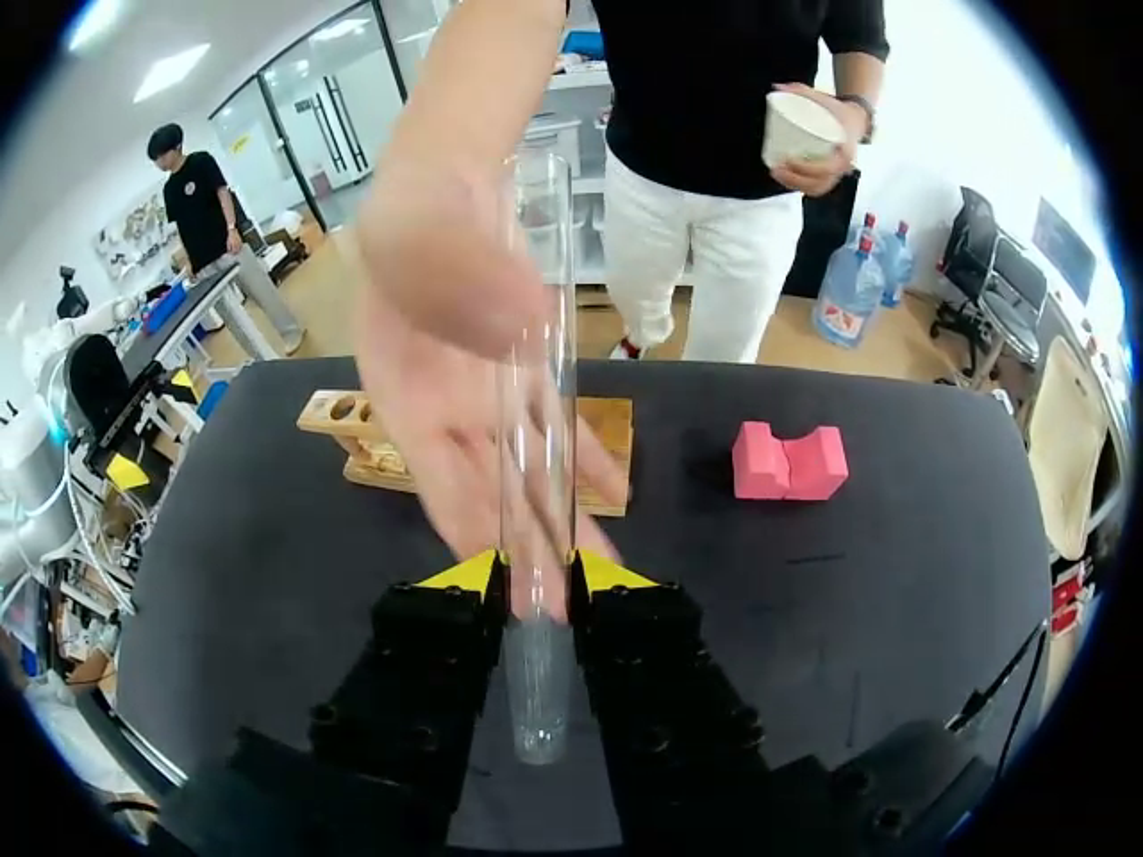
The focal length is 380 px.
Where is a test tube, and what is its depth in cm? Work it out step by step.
Pixel: (538, 374)
Edge pixels: (500, 457), (574, 457)
Apparent span = 574 - 500 = 74 px
Actual span: about 2.0 cm
Distance from the camera = focal length * actual span / apparent span = 380 * 2.0 / 74 = 10.3 cm
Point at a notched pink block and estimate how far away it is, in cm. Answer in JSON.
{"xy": [759, 456], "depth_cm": 22.2}
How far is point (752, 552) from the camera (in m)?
0.217
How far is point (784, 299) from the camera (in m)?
1.462
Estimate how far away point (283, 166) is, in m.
2.603
